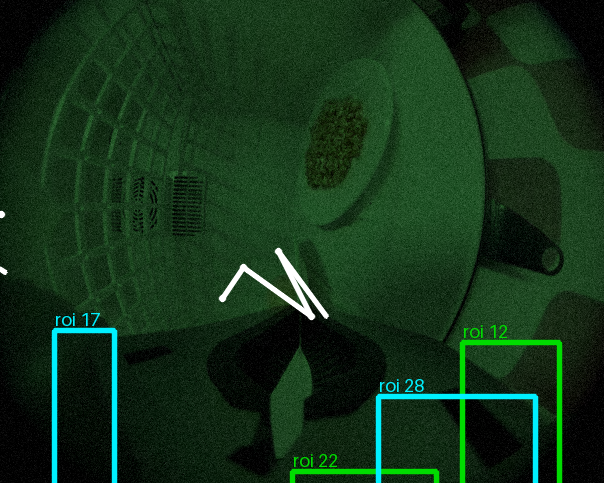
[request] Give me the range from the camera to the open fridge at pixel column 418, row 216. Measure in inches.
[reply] Its depth is about 2.3 inches.
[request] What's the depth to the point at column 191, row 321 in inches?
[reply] Roughly 7.2 inches.
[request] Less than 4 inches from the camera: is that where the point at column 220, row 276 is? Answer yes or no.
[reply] no
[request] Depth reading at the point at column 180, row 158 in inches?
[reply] Approximately 6.2 inches.
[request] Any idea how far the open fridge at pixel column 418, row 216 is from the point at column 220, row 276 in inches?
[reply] It comes to 9.7 inches.
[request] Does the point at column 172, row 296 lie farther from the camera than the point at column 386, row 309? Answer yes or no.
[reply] yes
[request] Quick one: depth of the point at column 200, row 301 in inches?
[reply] 8.1 inches, roughly.
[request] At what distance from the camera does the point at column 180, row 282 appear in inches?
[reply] The point at column 180, row 282 sits about 7.5 inches away.
